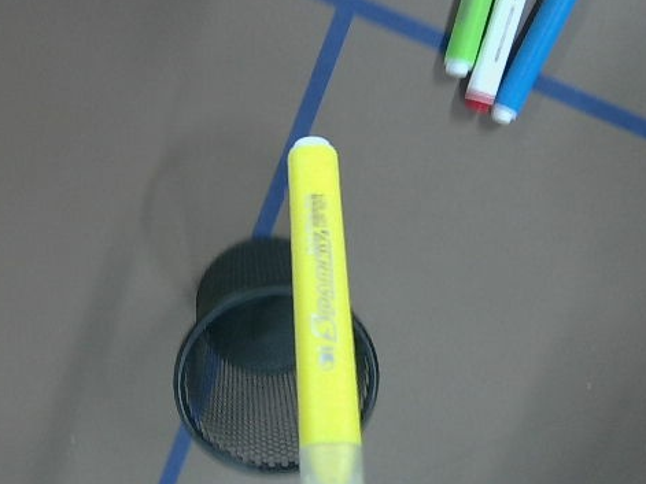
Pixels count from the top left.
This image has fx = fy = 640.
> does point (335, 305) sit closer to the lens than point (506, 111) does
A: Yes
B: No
A
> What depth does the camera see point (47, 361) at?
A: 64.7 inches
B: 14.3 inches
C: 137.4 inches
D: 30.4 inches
B
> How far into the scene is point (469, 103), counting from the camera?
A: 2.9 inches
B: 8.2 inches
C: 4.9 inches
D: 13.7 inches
D
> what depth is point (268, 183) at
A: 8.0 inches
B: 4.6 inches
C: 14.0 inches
C
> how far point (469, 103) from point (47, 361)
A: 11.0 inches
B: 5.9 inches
A
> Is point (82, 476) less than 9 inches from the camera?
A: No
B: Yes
A
